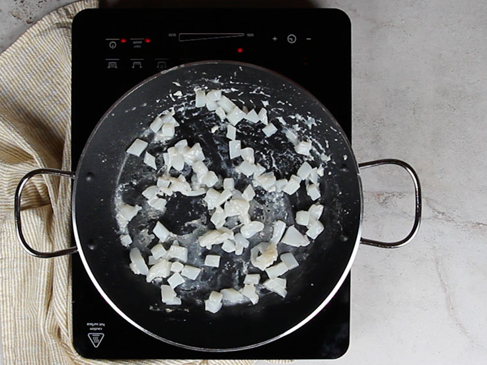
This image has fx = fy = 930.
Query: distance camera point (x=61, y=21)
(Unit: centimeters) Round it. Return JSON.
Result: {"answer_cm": 98}
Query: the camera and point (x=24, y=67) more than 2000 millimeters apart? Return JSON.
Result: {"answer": false}
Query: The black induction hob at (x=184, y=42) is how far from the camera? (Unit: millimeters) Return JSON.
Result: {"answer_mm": 937}
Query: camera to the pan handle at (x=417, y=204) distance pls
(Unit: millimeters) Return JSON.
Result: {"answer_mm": 898}
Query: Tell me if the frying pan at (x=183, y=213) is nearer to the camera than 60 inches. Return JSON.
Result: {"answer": true}
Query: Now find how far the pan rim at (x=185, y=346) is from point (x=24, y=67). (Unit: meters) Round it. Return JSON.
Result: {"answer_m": 0.34}
